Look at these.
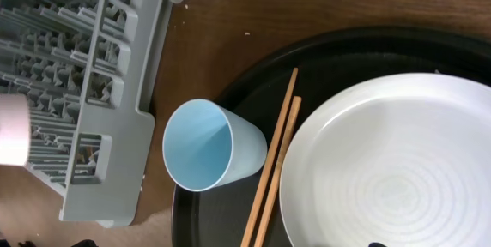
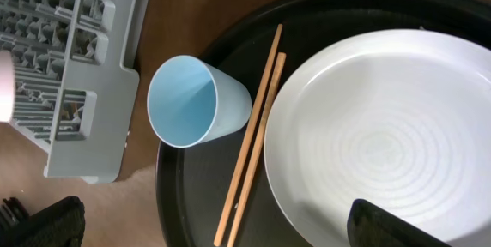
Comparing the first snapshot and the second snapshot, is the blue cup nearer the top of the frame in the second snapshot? Yes.
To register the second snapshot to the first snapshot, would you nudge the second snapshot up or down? Down.
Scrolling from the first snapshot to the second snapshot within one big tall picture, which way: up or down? Down.
